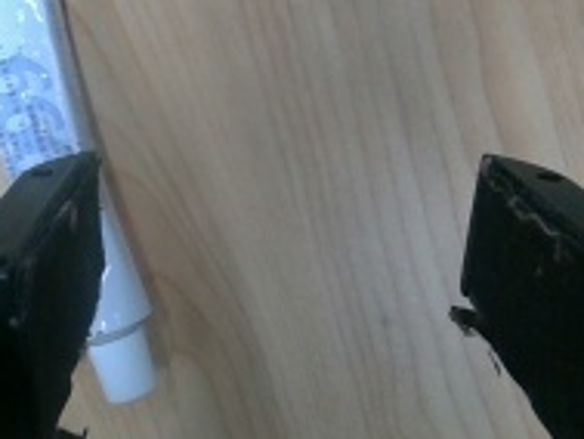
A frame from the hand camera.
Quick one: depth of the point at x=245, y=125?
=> Roughly 18.5 cm.
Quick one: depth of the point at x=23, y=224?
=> Roughly 7.7 cm.
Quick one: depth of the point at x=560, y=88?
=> Roughly 21.3 cm.
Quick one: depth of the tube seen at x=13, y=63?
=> Roughly 15.4 cm.
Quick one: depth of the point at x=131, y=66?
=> Roughly 17.4 cm.
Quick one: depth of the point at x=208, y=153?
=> Roughly 18.3 cm.
